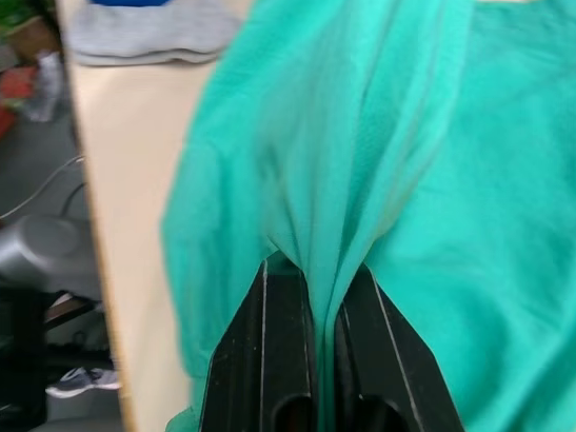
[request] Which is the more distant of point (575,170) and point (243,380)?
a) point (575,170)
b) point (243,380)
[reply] a) point (575,170)
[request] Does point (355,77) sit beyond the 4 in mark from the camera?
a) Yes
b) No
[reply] b) No
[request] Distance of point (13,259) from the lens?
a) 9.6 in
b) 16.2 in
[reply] b) 16.2 in
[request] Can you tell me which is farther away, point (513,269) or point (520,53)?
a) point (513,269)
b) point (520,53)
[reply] b) point (520,53)
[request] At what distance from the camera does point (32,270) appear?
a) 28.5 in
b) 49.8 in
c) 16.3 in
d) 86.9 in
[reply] c) 16.3 in
